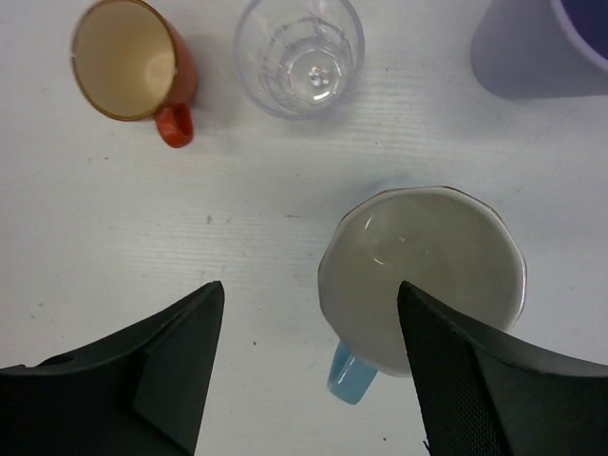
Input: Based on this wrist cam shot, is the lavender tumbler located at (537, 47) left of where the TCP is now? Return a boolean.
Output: False
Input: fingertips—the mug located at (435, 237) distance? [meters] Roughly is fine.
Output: About 0.05 m
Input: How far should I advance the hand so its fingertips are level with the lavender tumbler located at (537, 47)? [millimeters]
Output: About 67 mm
